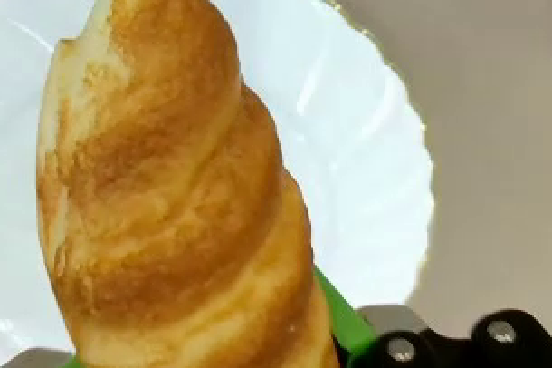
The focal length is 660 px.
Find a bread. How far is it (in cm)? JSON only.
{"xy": [174, 223], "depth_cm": 9.8}
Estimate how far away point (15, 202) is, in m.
0.232
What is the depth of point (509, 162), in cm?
27.3
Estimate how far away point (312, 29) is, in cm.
21.9
